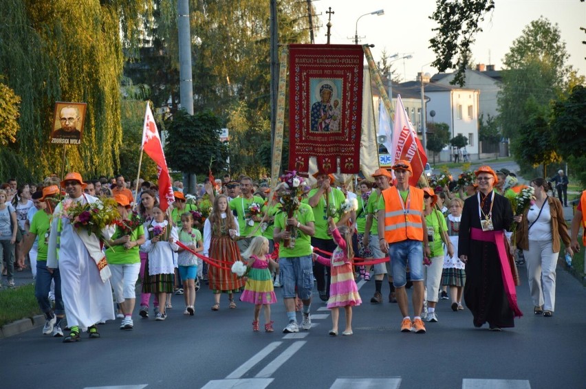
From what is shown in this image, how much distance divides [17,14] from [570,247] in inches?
599

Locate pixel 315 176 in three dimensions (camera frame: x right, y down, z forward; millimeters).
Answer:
(331, -270, 15234)

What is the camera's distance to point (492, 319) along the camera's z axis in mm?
12062

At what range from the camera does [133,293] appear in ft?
44.8

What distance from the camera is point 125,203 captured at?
14.1m

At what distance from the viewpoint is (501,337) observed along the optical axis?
1146 cm

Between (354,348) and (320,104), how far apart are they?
8.90 m

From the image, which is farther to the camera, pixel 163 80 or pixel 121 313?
pixel 163 80

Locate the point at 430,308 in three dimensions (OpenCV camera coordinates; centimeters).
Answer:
(178, 147, 1327)

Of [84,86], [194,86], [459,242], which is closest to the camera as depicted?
[459,242]

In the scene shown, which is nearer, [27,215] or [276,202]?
[276,202]

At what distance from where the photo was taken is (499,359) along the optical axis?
32.3 feet

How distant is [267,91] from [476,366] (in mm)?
51582

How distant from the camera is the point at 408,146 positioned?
19.2 m

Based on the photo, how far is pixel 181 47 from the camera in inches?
1063

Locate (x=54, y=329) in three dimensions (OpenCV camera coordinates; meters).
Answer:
(-3.02, 1.71, 13.05)

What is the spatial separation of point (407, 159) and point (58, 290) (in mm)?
8155

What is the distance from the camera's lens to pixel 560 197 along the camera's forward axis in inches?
1919

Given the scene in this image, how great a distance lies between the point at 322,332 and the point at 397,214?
1668 mm

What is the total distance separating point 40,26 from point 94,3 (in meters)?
1.64

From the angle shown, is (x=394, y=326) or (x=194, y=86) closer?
(x=394, y=326)

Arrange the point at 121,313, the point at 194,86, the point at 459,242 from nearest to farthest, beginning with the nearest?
1. the point at 459,242
2. the point at 121,313
3. the point at 194,86

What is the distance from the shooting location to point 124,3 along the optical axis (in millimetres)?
27906
